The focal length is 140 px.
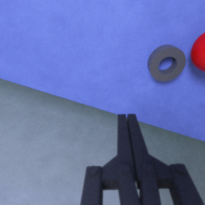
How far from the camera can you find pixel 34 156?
56.1cm

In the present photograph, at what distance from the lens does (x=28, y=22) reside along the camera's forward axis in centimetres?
23.2

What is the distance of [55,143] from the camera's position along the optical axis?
0.634m

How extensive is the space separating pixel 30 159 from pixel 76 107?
380 mm

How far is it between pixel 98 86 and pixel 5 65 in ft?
0.572

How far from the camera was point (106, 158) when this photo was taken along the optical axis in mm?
663

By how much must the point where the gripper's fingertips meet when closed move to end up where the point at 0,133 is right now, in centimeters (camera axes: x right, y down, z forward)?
(-41.5, 11.0, 47.3)

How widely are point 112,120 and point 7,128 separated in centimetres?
52.8

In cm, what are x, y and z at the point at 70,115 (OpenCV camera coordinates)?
(-17.5, 6.9, 79.8)

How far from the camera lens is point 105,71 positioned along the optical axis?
0.905ft

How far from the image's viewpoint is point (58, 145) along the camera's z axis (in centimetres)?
63.0

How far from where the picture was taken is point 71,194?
1.653 feet

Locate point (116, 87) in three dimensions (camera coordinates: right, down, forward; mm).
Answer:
(29, -31, 296)

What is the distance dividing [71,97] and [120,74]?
115 millimetres

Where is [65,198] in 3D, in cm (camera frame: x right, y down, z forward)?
(-12.3, 32.1, 49.0)

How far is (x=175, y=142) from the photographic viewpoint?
0.949m

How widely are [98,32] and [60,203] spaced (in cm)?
51.8

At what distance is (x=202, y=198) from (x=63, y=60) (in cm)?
88.7

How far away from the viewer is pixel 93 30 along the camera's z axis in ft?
0.771

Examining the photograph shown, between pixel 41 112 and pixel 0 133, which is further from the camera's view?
pixel 41 112

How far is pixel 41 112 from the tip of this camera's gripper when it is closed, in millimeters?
706
